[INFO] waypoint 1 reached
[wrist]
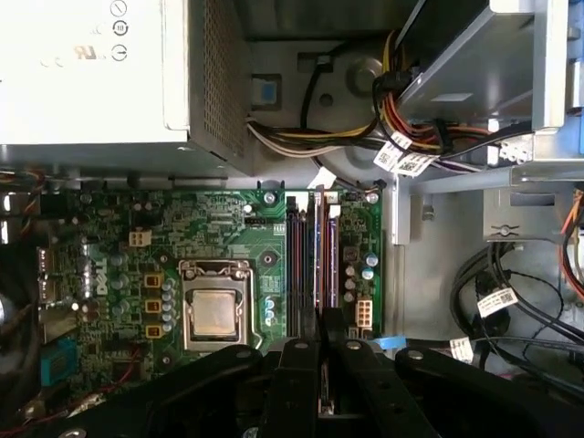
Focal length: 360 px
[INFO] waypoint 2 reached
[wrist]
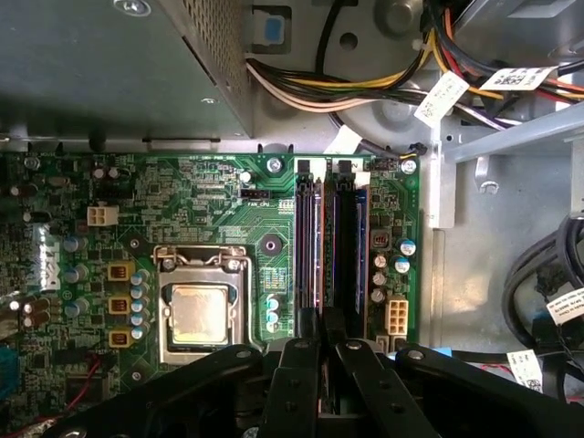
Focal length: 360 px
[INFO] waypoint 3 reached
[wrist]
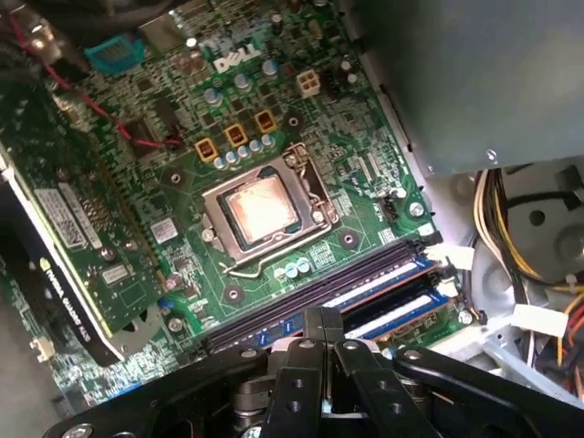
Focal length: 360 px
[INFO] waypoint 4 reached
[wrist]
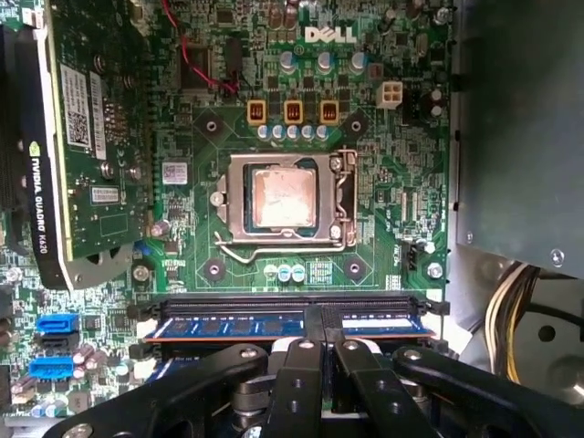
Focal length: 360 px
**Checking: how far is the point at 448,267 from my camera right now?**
20.3 centimetres

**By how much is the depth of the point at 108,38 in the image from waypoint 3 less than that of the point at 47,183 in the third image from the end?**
4.4 centimetres

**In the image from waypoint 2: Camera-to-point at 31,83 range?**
11.0 centimetres

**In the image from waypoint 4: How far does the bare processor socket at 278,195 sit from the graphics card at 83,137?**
9.0 centimetres

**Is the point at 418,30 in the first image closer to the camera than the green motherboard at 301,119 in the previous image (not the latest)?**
yes

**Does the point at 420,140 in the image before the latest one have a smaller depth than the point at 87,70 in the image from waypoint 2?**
no

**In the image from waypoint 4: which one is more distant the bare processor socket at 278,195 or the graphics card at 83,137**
the bare processor socket

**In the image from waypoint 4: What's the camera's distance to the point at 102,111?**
13.9 centimetres

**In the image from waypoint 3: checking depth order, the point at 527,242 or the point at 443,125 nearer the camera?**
the point at 443,125

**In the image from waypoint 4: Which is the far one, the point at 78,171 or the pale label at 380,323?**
the pale label at 380,323

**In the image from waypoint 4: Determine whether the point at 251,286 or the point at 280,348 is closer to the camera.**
the point at 280,348

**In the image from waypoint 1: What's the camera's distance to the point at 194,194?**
25.6 centimetres

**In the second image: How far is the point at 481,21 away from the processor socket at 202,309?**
18.5 centimetres

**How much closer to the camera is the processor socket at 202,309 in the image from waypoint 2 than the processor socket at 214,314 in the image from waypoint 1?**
6.1 centimetres

